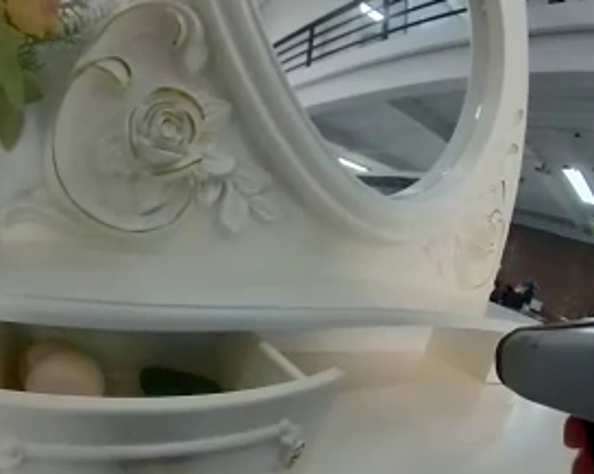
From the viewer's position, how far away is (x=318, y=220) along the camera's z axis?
33.9 cm

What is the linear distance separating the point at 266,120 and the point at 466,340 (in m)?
0.402

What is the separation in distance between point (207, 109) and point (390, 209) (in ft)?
0.737

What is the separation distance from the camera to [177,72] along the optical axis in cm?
24.0

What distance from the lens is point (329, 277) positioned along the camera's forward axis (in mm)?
365

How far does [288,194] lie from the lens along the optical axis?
1.038ft

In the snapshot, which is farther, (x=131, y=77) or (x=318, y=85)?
(x=318, y=85)

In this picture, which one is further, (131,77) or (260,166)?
(260,166)

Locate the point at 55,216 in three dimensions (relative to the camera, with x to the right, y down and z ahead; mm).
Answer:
(-170, -23, 197)

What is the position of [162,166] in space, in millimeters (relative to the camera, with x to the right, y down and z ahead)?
(-95, -55, 230)

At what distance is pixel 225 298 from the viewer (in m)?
0.153

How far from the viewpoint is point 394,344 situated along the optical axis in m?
0.466

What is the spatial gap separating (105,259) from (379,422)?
0.866 feet

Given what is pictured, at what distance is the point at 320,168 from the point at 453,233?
0.897 feet

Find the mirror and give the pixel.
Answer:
[379,14]

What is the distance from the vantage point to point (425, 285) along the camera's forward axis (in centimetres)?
48.2

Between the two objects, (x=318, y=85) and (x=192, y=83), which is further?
(x=318, y=85)

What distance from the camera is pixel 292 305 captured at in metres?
0.179

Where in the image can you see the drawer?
(129, 414)
